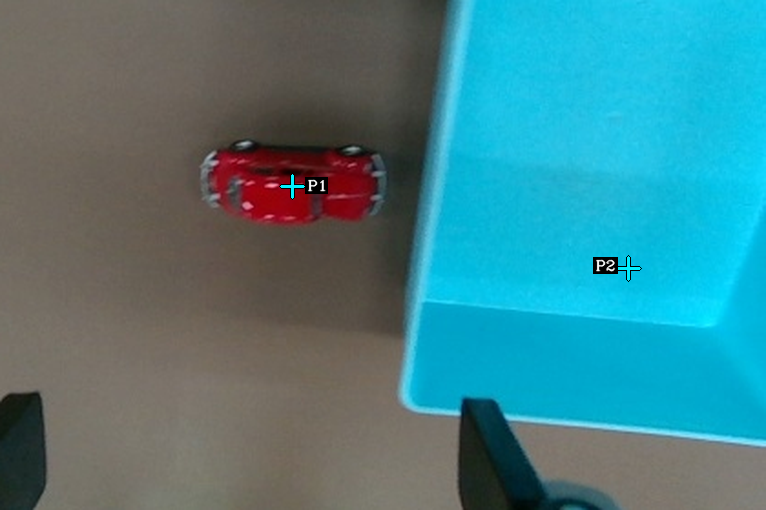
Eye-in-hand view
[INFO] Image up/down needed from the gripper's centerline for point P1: Up.
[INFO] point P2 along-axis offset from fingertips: 298 millimetres.
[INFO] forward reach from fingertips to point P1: 262 millimetres.
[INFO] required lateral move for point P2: Right.
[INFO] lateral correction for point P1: Right by 6 millimetres.
